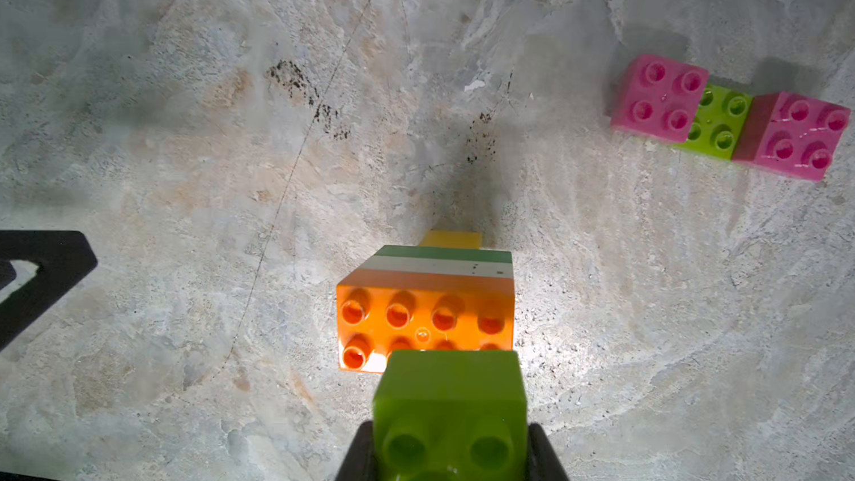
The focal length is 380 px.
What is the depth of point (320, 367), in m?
0.24
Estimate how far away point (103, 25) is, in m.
0.22
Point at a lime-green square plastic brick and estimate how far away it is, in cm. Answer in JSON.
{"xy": [448, 397], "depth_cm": 7.9}
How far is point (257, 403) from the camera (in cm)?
25.3
